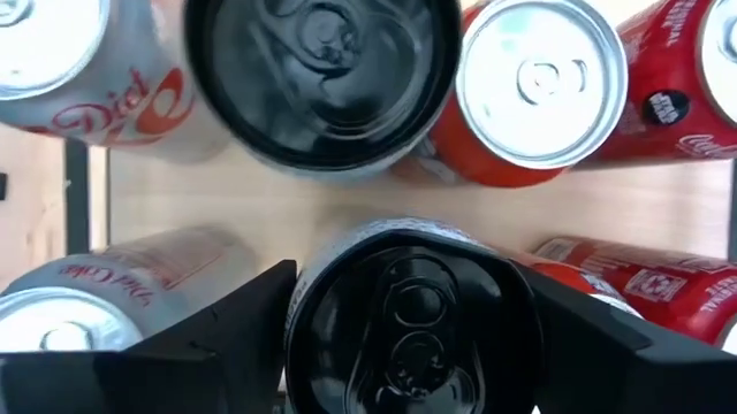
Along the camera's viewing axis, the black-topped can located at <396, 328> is 0.08 metres out.
